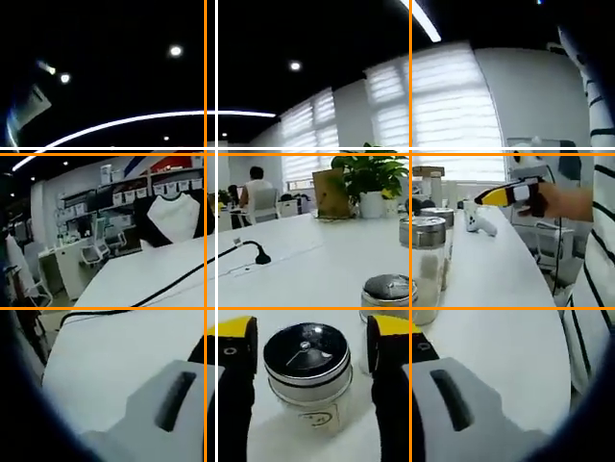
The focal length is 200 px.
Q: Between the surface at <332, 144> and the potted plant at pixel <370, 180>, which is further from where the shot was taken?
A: the surface at <332, 144>
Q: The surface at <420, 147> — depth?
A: roughly 207 centimeters
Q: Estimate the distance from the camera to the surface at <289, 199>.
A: roughly 350 centimeters
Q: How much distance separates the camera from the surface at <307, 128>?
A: roughly 346 centimeters
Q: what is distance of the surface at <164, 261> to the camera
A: roughly 52 centimeters
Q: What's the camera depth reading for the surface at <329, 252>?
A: roughly 51 centimeters
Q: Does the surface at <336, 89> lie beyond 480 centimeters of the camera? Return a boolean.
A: false
